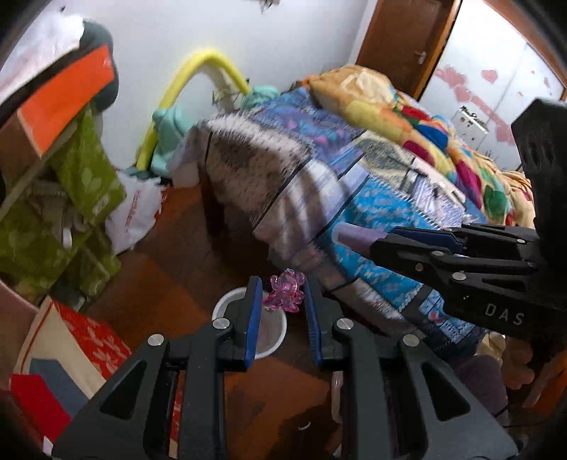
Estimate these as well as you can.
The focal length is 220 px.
camera to the spot at pixel (171, 96) distance pls
A: 9.2 cm B: 78.0 cm C: 38.3 cm D: 18.8 cm
B: 78.0 cm
What's the range from the camera to the spot at pixel (455, 172)?
A: 58.3 cm B: 33.3 cm
A: 58.3 cm
Answer this for the image: the spot at pixel (145, 218) closer to the camera than the spot at pixel (250, 302)?
A: Yes B: No
B: No
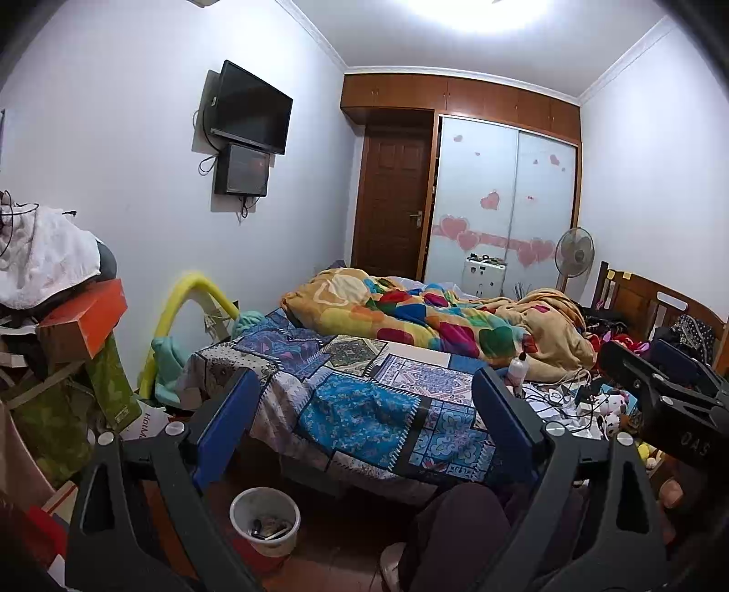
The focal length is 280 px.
camera to the spot at pixel (400, 458) distance pls
A: 32.6 cm B: 18.7 cm C: 57.0 cm D: 99.4 cm
C: 57.0 cm
What's the range from the camera to the spot at pixel (405, 485)?
A: 143.8 cm B: 88.4 cm C: 33.3 cm D: 54.3 cm
D: 54.3 cm
Answer this for the image: the spot at pixel (408, 416) closer to the camera than the spot at pixel (140, 224)?
A: No B: Yes
B: Yes
